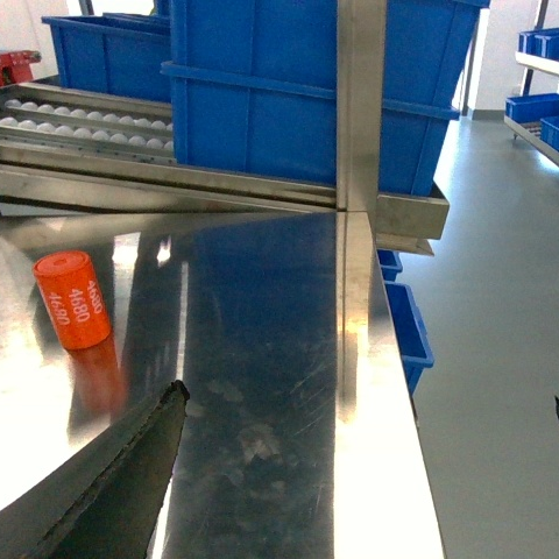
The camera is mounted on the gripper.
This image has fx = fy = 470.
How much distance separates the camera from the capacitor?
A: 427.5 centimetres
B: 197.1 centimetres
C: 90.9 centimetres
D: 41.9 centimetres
D

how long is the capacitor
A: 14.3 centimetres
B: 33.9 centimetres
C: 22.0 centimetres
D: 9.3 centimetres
D

